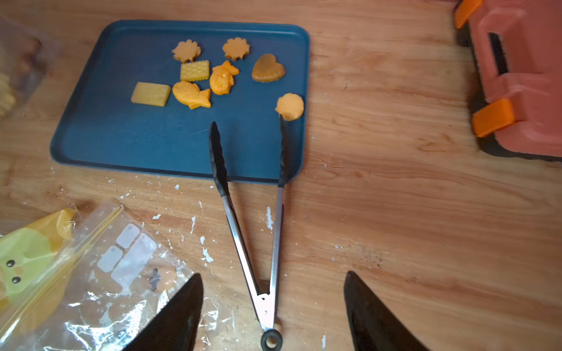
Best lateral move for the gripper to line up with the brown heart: left.
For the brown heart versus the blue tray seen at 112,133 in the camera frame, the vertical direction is up.
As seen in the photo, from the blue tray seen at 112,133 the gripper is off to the right.
